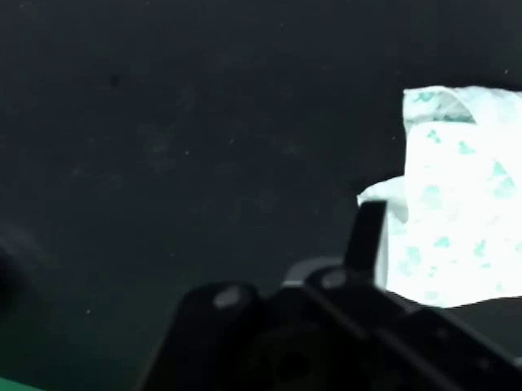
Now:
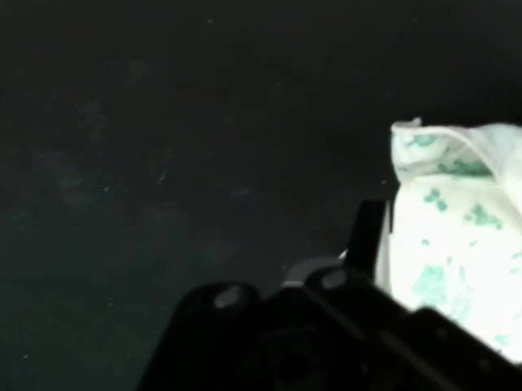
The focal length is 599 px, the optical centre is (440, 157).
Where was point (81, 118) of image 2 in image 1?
[178, 97]
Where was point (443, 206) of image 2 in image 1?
[439, 141]
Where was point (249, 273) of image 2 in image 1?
[285, 224]
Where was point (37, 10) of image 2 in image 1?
[161, 18]
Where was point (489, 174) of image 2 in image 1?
[472, 120]
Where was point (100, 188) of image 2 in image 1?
[182, 153]
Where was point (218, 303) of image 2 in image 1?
on the gripper
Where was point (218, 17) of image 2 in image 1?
[287, 21]
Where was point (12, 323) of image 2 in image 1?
[85, 279]
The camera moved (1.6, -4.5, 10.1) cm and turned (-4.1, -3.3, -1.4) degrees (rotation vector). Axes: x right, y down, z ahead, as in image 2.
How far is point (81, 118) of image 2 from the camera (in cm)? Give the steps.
Match in image 1: (178, 97)
Lens distortion: small
With the camera's turn undone = (178, 97) rotated by (4.1, 3.3, 1.4) degrees = (218, 49)
Shift in x = 218 − 81 = 137 px
Pixels from centre = 218 − 440 = -222 px
Depth = (focal length × move right − pixels from centre × move ahead) ÷ shift = (599 × 1.6 − (-222) × 10.1) ÷ 137 = (958.4 − (-2242.2)) ÷ 137 = 3200.6 ÷ 137 = 23.4 cm
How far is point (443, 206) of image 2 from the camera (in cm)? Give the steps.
Match in image 1: (439, 141)
Lens distortion: small
With the camera's turn undone = (439, 141) rotated by (4.1, 3.3, 1.4) degrees = (475, 98)
Shift in y = 98 − 206 = -108 px
Pixels from centre = 98 − 157 = -59 px
Depth = (focal length × move down − pixels from centre × move ahead) ÷ shift = (599 × (-4.5) − (-59) × 10.1) ÷ (-108) = (-2695.5 − (-595.9)) ÷ (-108) = -2099.6 ÷ (-108) = 19.4 cm
